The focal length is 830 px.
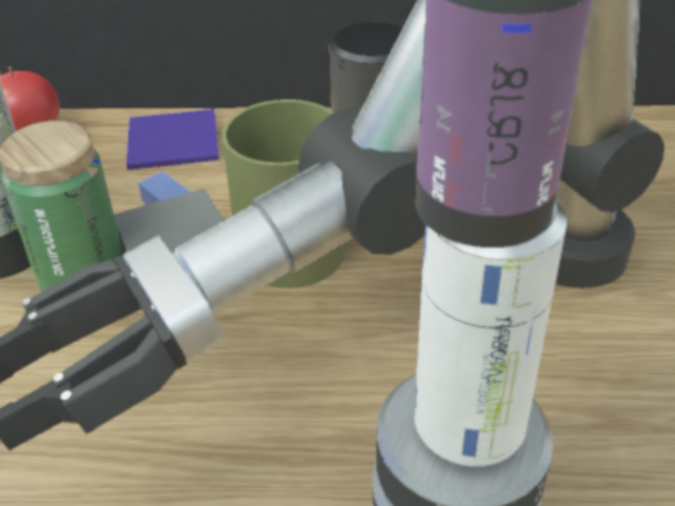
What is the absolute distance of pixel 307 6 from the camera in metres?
1.13

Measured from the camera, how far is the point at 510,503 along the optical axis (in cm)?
37.8

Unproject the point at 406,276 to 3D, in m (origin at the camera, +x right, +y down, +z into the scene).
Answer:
(0.054, 0.018, 0.642)

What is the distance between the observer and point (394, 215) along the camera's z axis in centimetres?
47.9

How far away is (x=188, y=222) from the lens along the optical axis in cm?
63.8

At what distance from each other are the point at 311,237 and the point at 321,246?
1.0 cm

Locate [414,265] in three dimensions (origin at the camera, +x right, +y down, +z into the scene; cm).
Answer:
(6.0, 1.0, 65.1)

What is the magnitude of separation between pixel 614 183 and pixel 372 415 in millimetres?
228

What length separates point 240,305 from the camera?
2.038 feet

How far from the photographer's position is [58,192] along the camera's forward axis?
551mm

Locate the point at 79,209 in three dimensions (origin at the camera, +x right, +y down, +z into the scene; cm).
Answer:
(-17.8, -3.0, 56.7)

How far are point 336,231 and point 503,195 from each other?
7.95 inches

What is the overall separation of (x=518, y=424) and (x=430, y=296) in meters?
0.08

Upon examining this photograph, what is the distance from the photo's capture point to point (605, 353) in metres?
0.58

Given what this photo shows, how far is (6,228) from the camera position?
2.054 ft

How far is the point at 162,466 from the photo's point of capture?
1.689 ft
